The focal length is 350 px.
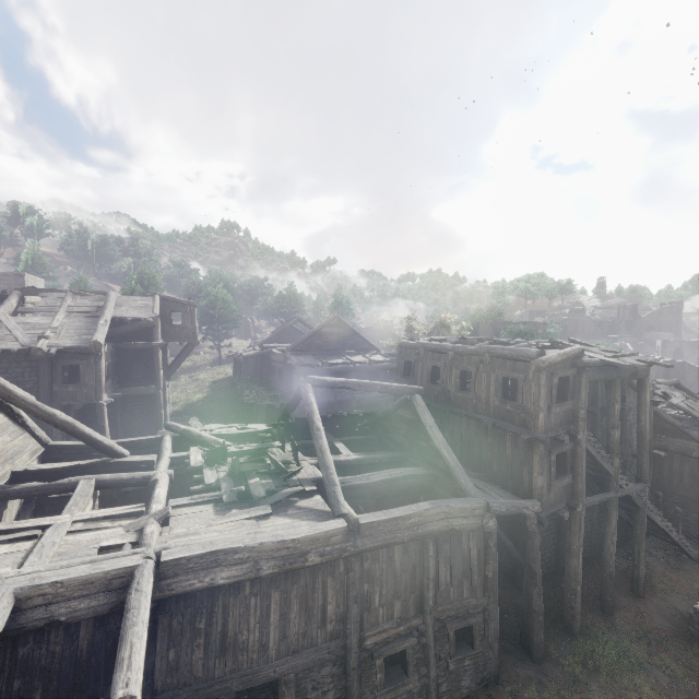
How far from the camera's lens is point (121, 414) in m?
22.6

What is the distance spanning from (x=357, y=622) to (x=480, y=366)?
33.2 feet

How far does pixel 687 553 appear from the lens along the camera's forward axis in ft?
57.3

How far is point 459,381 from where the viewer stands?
15938mm

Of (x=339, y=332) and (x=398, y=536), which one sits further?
(x=339, y=332)

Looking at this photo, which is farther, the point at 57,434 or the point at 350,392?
the point at 350,392

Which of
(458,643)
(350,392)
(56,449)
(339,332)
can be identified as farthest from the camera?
(339,332)

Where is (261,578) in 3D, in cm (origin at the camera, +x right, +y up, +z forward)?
(-208, -541, 827)

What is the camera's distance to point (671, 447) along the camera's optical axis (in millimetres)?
20969

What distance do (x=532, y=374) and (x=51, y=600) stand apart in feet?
46.6

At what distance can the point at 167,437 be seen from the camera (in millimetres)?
14930

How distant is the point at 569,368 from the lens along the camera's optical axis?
13.0 m

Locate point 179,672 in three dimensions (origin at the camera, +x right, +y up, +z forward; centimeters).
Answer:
(-367, -697, 755)

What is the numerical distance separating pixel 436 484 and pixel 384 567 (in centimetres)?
406

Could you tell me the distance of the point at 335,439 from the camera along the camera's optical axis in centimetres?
1603

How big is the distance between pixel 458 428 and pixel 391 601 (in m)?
8.01

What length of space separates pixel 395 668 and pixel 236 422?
2025 centimetres

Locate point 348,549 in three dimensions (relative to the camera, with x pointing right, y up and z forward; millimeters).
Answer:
(-14, -5188, 9047)

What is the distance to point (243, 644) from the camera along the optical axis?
810cm

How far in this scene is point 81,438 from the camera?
11648mm

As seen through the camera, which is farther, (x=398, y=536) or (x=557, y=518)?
(x=557, y=518)

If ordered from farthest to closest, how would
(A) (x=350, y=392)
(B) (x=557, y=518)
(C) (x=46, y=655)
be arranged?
(A) (x=350, y=392), (B) (x=557, y=518), (C) (x=46, y=655)

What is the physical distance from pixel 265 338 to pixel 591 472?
2961 centimetres
